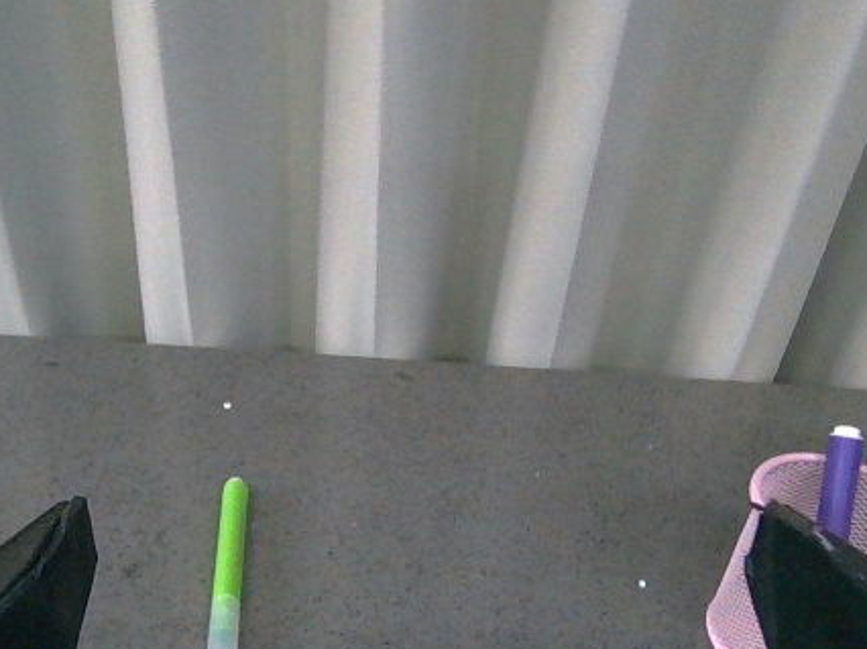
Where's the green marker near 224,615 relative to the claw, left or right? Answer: left
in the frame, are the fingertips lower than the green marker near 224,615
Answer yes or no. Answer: no
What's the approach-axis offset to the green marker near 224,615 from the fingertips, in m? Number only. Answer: 0.228
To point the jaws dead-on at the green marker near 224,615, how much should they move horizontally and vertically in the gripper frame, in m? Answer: left 0.069, then down 0.260
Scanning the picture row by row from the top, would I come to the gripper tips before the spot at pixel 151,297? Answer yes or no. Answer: no
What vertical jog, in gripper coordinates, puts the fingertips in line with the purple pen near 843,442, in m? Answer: down 0.167
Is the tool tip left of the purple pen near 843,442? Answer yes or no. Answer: yes
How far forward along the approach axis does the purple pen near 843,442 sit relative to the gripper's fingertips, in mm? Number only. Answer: 253
